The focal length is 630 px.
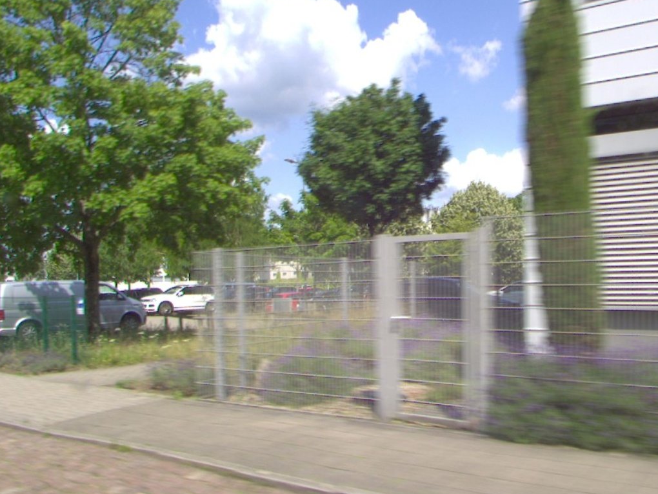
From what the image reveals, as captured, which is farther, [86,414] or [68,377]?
[68,377]

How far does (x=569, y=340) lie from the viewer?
5685 mm

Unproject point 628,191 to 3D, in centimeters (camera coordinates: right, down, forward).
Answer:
(374, -67, 760)

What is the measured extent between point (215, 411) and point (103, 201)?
279 inches

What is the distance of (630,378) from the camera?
4.89 metres

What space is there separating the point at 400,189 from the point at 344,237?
1629cm

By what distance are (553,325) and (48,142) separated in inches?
400

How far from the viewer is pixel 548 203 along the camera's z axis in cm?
577

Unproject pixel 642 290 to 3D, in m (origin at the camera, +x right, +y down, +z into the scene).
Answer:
(3.87, 0.50, 7.43)

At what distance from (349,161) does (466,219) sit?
110 ft

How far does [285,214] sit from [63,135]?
56.8 ft

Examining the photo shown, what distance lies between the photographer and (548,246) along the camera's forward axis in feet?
18.8

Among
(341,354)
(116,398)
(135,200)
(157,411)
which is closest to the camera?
(157,411)

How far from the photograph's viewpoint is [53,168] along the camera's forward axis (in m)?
14.0

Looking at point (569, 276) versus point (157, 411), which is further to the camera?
point (157, 411)

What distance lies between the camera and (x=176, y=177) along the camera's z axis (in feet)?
46.0

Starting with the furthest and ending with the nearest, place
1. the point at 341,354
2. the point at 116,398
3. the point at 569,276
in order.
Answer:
the point at 341,354 > the point at 116,398 > the point at 569,276

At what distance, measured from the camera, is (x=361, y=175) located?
14169 mm

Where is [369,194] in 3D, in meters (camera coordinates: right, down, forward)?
(0.95, -1.14, 14.47)

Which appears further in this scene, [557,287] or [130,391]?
[130,391]

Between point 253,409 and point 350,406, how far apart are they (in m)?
1.14

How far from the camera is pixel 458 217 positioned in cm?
4697

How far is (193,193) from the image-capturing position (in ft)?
46.7
